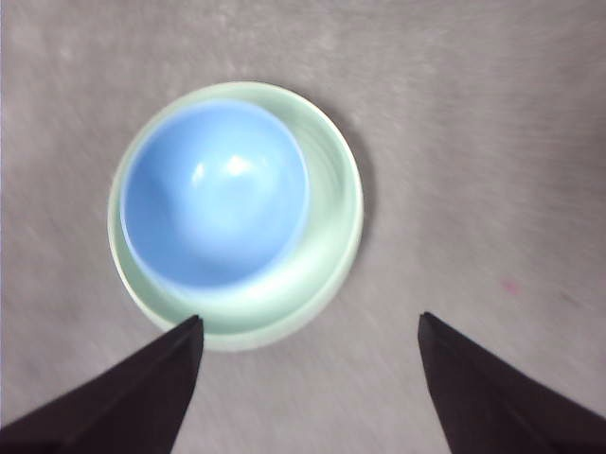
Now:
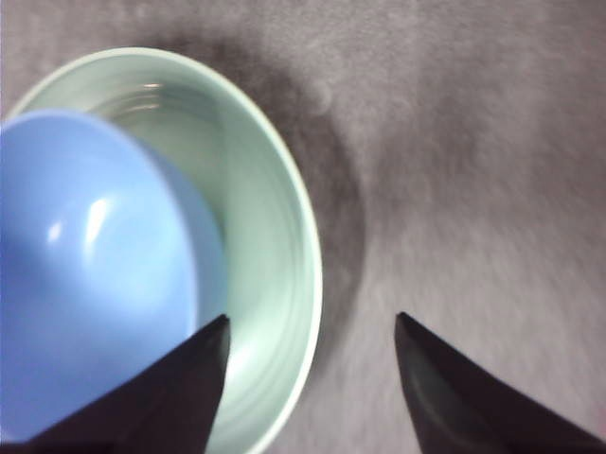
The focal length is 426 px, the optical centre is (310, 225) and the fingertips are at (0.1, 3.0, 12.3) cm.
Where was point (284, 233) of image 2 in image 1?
[330, 188]
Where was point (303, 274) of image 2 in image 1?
[341, 214]
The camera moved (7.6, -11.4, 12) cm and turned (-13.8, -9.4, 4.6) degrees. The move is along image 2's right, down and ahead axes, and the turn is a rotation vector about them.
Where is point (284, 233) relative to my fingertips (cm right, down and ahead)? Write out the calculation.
Match in image 1: (330, 188)
Lens distortion: small
Corrected for the turn = (330, 188) rotated by (13.8, 9.4, -4.6) degrees = (397, 74)
Shift in y = 74 - 233 = -159 px
Pixels from centre = 74 - 225 = -151 px
Depth = (focal length * move down - pixels from centre * move ahead) / shift = (426 * (-11.4) - (-151) * 12) / (-159) = (-4856.4 - (-1812)) / (-159) = -3044.4 / (-159) = 19.1 cm
Right of the camera = (x - centre x) * depth / focal length = (284 - 310) * 19.1 / 426 = -1.2 cm
Down from the camera = (y - centre y) * depth / focal length = (233 - 225) * 19.1 / 426 = 0.4 cm
From the fingertips = (right, down, depth) - fingertips = (-1.2, 0.4, 19.1) - (0.1, 3.0, 12.3) = (-1.3, -2.6, 6.8) cm
Between the fingers? no
